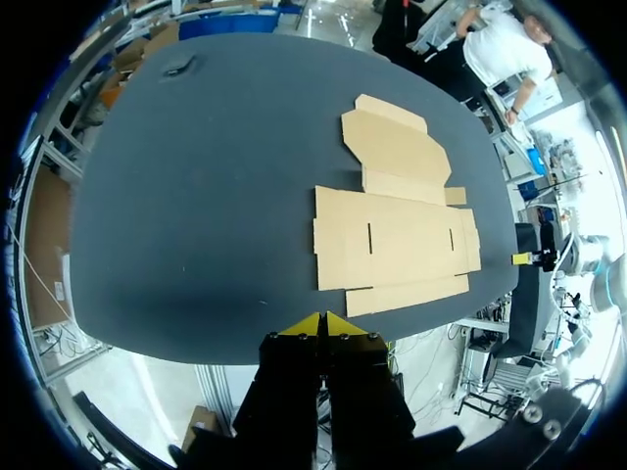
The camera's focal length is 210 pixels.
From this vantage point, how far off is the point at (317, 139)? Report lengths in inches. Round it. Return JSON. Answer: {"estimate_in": 12}
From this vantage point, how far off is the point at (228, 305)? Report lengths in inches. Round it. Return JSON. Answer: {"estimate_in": 9}
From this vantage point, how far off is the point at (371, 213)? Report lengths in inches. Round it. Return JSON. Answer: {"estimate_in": 12}
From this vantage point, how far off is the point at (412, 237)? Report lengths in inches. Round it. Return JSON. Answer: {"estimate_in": 13}
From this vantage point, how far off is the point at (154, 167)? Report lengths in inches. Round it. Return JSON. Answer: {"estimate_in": 8}
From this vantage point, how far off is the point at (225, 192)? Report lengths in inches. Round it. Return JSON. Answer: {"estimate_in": 10}
